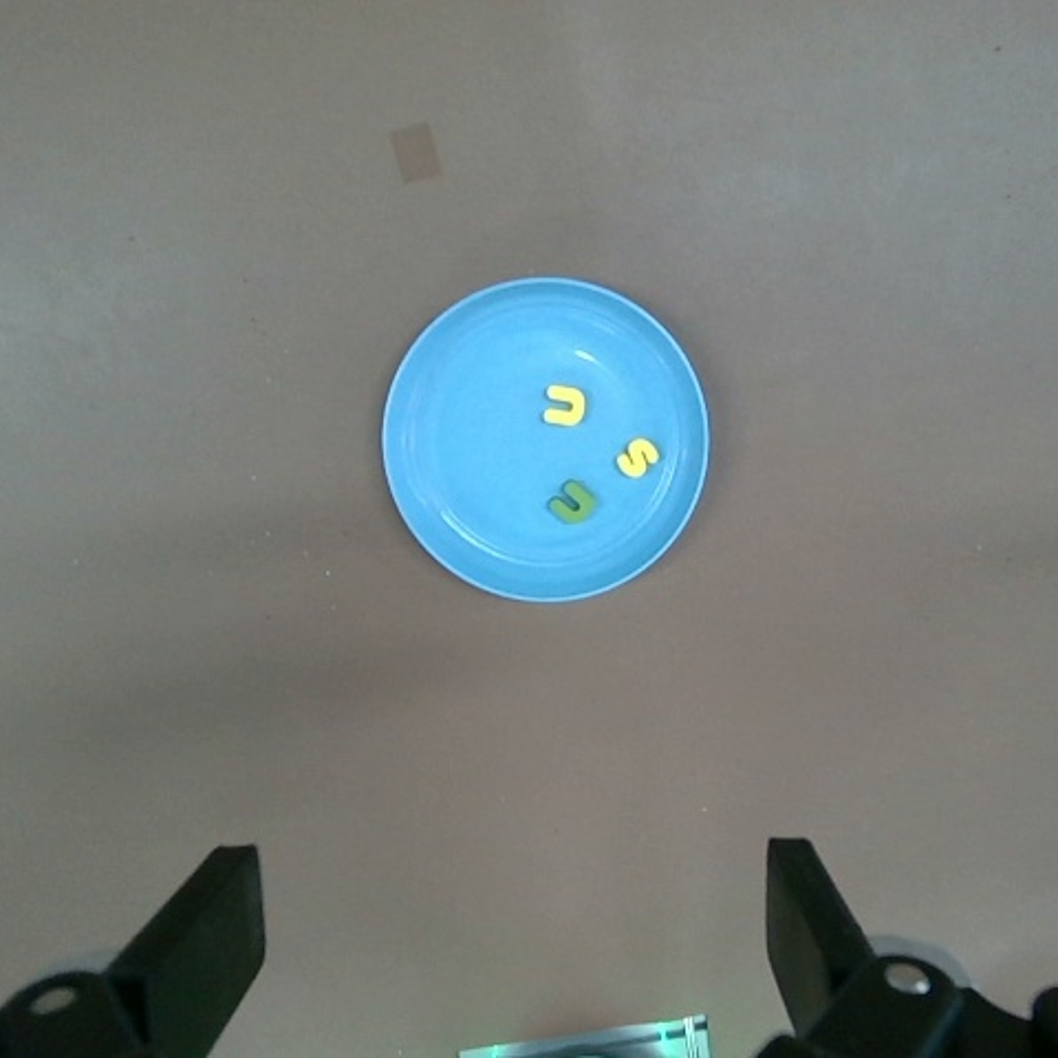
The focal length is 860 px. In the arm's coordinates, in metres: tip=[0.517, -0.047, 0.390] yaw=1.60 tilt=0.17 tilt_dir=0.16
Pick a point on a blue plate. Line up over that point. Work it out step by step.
Blue plate: pixel (538, 494)
Going straight down, the gripper lands at: (542, 478)
Error right in the image ~ -0.002 m
Error up in the image ~ -0.011 m
Image right, in the arm's axes = (cos(yaw), sin(yaw)) = (cos(1.60), sin(1.60)) = (-0.029, 1.000)
Image up, in the arm's axes = (-sin(yaw), cos(yaw)) = (-1.000, -0.029)
Move = error right * image right + error up * image up = -0.002 * (-0.029, 1.000) + (-0.011) * (-1.000, -0.029) = (0.011, -0.002) m
New position = tip + move = (0.517, -0.047) + (0.011, -0.002) = (0.528, -0.049) m
Distance to move = sqrt(0.011**2 + (-0.002)**2) = 0.011 m
Already lined up (within 0.02 m)? 0.011 < 0.02, so yes
